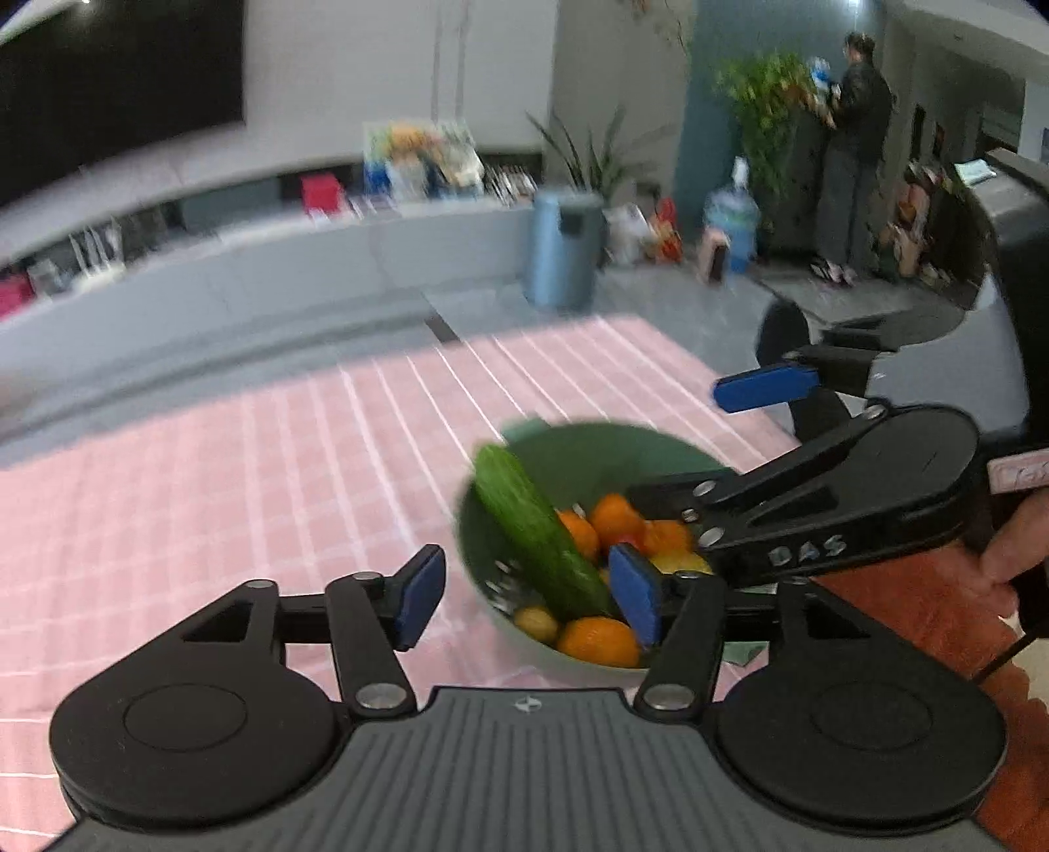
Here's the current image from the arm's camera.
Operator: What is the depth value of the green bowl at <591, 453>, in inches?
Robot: 14.1 in
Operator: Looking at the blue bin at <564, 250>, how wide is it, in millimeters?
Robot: 238 mm
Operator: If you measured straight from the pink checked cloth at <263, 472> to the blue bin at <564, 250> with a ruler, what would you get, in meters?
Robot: 1.307 m
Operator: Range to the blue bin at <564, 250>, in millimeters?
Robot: 1481 mm
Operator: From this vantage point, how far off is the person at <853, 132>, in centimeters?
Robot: 181.7 cm
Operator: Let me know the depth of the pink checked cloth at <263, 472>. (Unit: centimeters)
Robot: 39.3 cm
